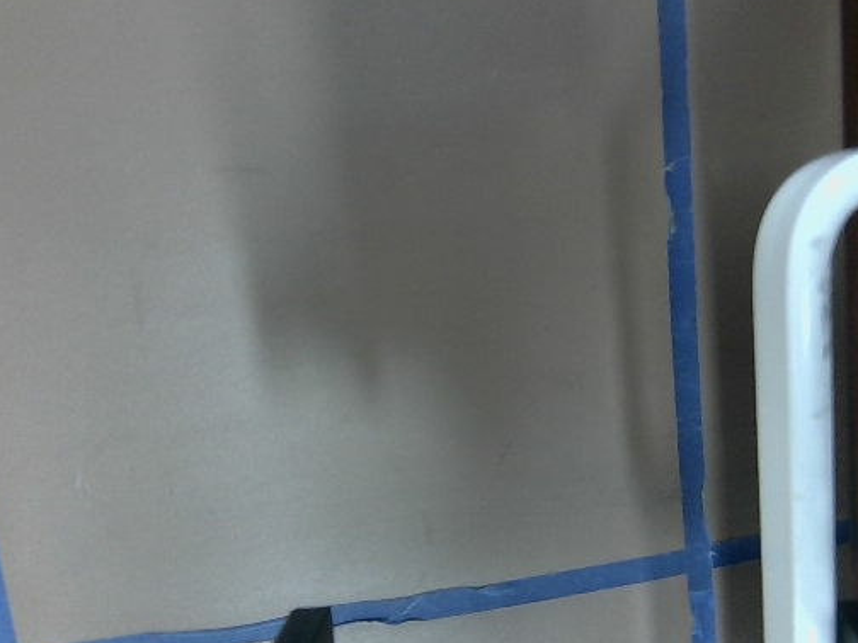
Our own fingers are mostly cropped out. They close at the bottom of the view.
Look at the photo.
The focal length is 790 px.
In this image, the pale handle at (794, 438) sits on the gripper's right.
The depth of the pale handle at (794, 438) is 6 in.
